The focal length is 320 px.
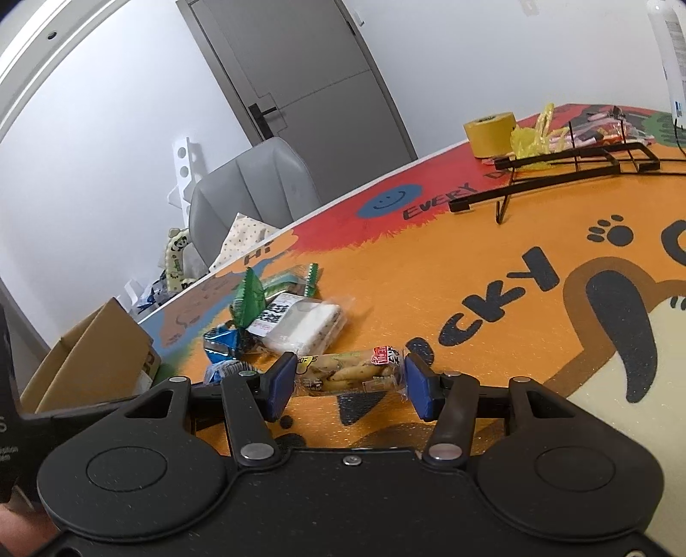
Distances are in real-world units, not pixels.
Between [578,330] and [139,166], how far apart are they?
2.12 meters

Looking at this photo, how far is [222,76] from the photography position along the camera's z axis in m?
1.44

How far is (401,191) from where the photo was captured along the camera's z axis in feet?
1.38

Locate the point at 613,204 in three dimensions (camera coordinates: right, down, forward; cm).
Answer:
(22.1, -6.7, 19.8)

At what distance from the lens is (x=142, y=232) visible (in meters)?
1.72

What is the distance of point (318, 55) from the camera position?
149.4 cm

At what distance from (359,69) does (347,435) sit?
1941mm

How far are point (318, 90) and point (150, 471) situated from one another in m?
1.93

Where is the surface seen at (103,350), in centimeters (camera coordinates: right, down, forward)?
(-23.8, 6.4, 23.3)

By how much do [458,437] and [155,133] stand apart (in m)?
2.06

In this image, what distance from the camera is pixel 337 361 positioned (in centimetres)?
13.5

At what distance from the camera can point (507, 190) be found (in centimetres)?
27.6

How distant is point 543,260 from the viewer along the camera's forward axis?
7.64 inches

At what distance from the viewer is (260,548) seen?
0.108 ft

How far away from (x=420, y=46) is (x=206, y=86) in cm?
119.9

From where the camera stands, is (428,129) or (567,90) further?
(428,129)

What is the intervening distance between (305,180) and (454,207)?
2.245 ft

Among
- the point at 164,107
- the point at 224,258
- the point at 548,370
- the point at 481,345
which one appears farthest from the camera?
the point at 164,107

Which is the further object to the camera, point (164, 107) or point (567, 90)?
point (164, 107)

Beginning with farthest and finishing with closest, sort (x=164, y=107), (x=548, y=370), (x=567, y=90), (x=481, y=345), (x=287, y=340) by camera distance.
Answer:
1. (x=164, y=107)
2. (x=567, y=90)
3. (x=287, y=340)
4. (x=481, y=345)
5. (x=548, y=370)

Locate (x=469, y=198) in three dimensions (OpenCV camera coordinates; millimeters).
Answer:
(114, -83, 291)

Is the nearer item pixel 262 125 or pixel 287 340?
pixel 287 340

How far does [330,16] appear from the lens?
1.38m
